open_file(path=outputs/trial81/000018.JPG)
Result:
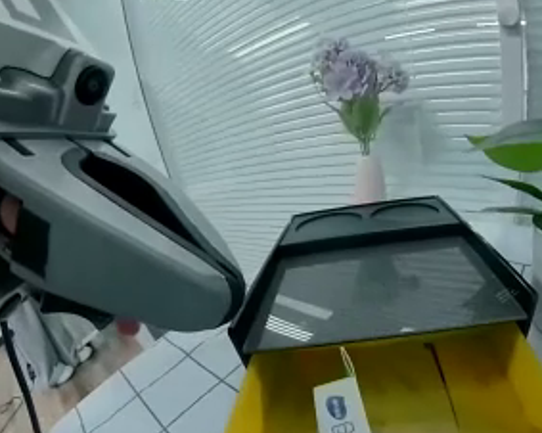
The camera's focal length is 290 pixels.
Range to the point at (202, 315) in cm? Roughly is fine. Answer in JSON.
{"value_cm": 10}
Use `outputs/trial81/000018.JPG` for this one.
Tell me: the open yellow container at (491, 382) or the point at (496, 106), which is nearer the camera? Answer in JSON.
{"value": "open yellow container at (491, 382)"}
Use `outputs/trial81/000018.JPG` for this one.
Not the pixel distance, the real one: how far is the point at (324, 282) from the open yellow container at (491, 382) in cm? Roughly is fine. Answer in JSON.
{"value_cm": 16}
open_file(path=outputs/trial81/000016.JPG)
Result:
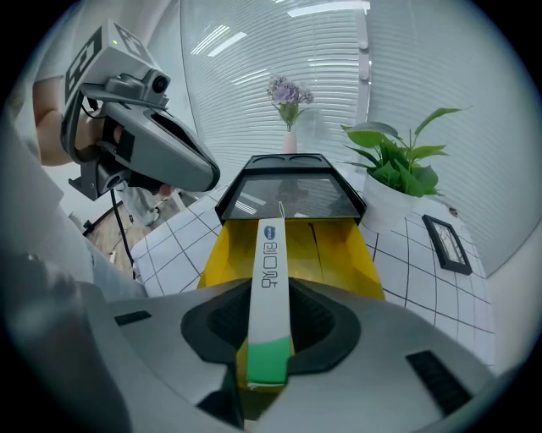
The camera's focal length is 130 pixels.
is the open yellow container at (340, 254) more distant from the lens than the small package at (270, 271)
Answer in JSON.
{"value": true}
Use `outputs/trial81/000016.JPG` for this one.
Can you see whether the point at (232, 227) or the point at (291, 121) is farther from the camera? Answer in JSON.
{"value": "point at (291, 121)"}
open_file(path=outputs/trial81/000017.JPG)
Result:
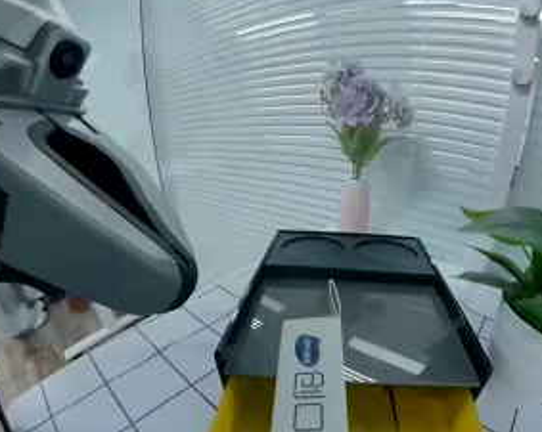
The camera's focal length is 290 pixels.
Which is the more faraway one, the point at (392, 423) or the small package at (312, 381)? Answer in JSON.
{"value": "point at (392, 423)"}
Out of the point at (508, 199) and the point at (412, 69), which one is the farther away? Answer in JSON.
{"value": "point at (412, 69)"}
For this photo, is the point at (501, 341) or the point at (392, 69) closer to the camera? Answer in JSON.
{"value": "point at (501, 341)"}
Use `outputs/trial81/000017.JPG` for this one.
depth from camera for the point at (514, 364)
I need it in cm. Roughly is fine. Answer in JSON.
{"value_cm": 17}
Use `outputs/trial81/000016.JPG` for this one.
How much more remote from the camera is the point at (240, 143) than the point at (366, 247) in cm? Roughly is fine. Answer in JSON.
{"value_cm": 57}
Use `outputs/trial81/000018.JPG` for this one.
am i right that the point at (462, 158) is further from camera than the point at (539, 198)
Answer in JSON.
{"value": true}
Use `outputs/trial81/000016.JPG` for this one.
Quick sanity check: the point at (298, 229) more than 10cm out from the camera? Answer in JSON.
{"value": true}
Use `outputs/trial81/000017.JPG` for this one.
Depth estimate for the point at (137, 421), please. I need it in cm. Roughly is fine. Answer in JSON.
{"value_cm": 21}
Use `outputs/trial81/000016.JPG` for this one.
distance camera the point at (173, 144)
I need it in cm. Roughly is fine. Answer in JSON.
{"value_cm": 7}
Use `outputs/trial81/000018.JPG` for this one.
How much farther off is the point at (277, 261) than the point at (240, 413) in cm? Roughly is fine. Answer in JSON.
{"value_cm": 15}
